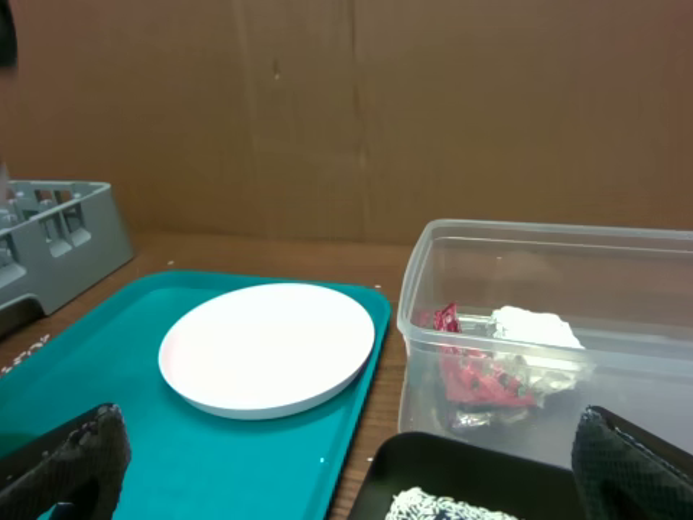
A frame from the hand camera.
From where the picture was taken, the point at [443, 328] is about 39.1cm away.
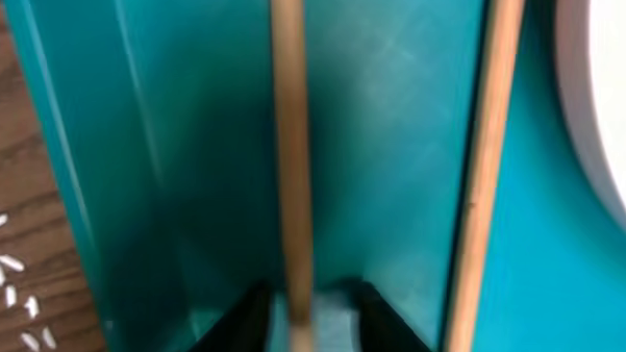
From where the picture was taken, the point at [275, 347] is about 10.4cm away.
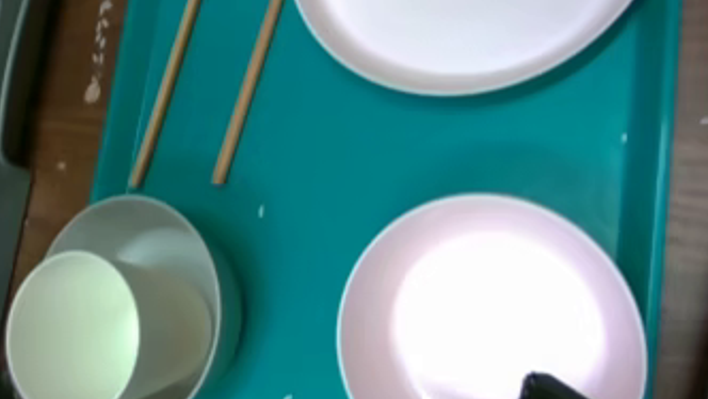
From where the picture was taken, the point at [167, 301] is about 31.5cm away.
